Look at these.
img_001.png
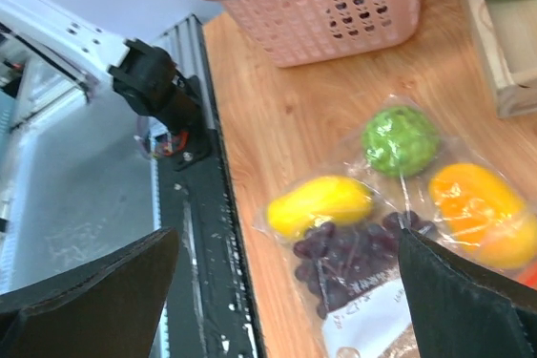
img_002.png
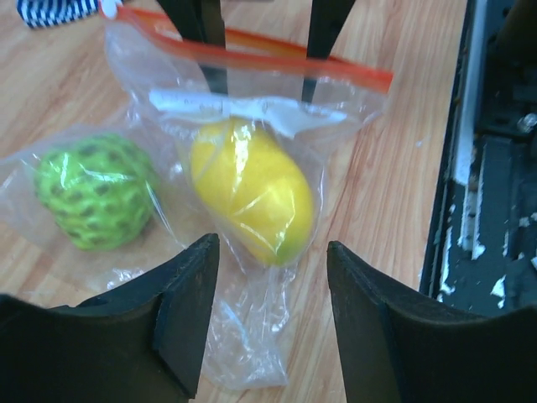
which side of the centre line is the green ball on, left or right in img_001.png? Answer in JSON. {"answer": "right"}
